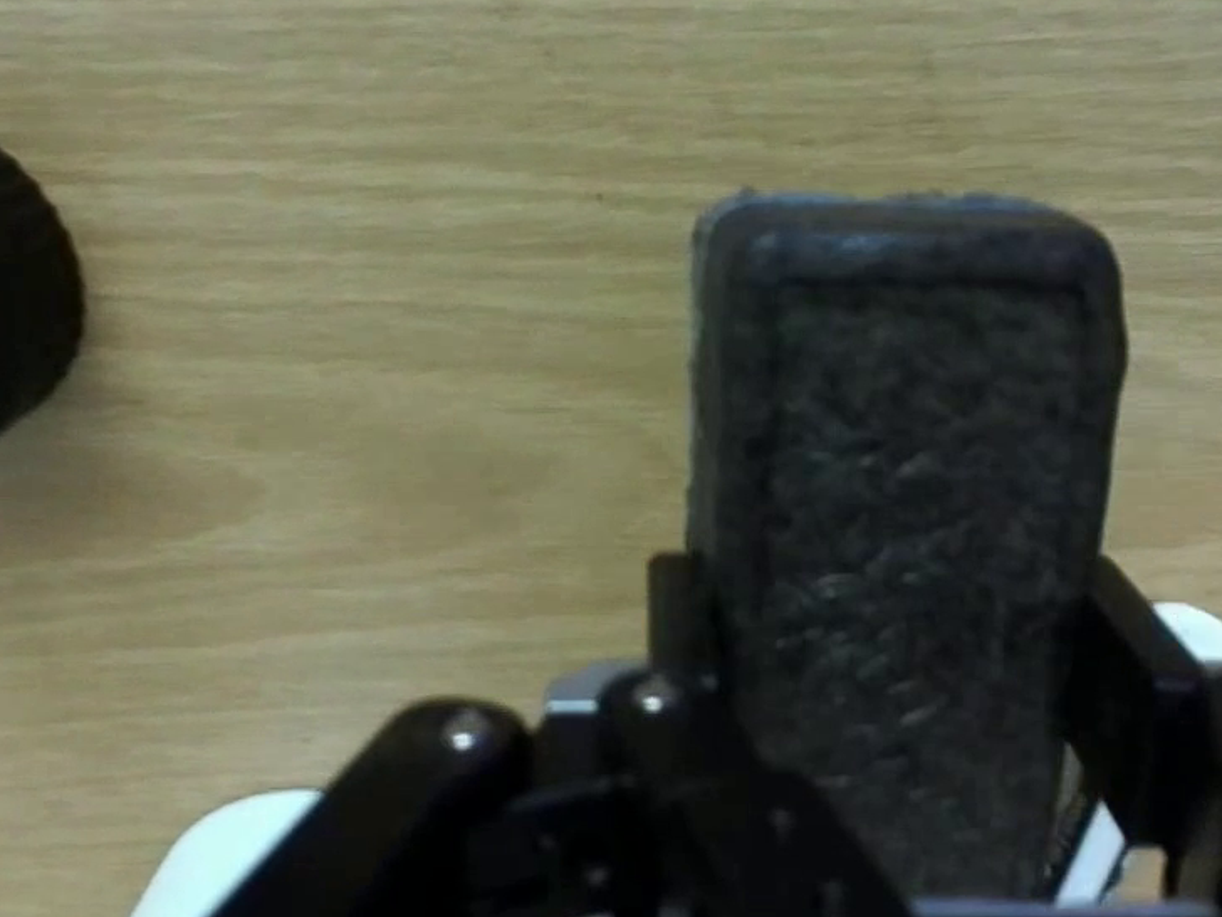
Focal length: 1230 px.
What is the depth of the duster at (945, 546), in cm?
15.3
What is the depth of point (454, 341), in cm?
24.8
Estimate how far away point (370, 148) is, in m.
0.232
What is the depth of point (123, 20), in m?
0.224
